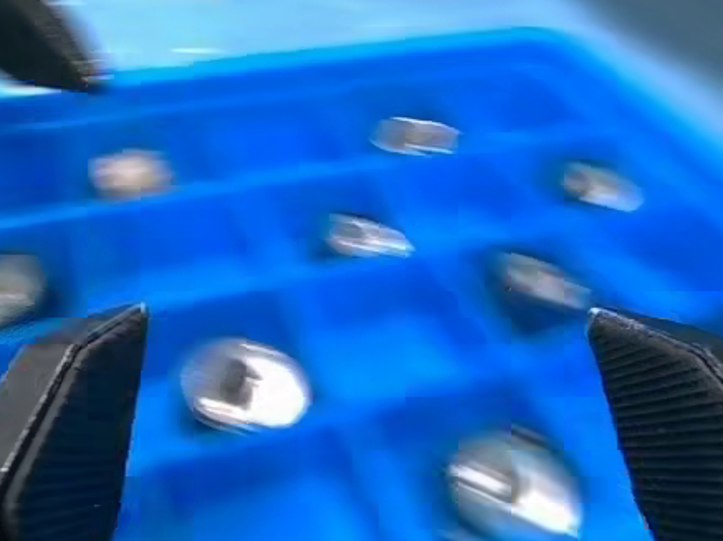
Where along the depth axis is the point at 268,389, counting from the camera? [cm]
16.9

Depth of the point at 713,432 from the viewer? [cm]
7.8

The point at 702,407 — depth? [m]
0.080

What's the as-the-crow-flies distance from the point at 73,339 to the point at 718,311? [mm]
194

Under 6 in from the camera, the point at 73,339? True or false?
True

